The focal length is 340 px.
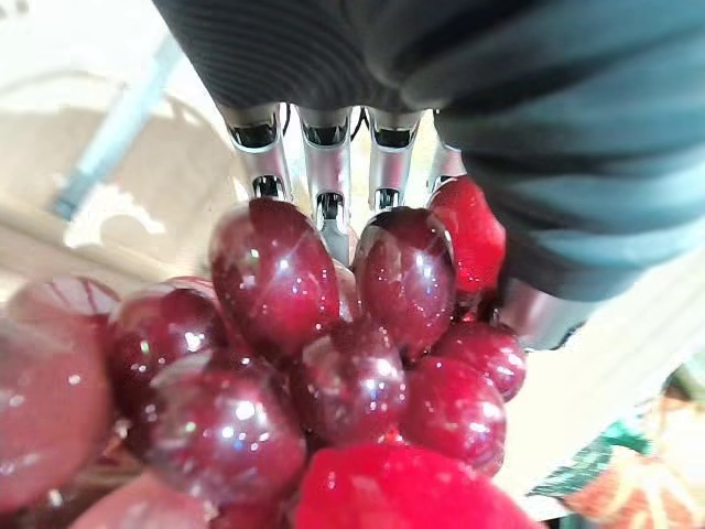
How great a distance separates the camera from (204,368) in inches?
2.26

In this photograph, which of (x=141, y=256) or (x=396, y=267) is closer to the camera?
(x=396, y=267)

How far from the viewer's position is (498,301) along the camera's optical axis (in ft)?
0.244

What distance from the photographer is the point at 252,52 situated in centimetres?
6.3

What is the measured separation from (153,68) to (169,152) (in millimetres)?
34

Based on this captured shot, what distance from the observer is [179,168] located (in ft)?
0.552

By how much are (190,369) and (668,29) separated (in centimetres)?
7.3

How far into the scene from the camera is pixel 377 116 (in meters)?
0.111

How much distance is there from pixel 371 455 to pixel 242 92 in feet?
0.263

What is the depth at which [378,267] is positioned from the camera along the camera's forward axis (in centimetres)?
6.8

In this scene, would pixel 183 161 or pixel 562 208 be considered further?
pixel 183 161

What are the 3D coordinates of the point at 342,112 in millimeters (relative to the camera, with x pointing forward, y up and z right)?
(109, 54, -6)

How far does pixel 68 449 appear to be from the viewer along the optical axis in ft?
0.169

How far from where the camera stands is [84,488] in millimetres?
55

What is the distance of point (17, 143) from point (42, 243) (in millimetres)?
41

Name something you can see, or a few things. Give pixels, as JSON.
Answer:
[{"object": "grapes", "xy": [332, 365]}]

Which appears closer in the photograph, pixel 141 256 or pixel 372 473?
pixel 372 473

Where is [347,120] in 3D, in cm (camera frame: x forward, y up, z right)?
(11.6, 5.5, -0.4)
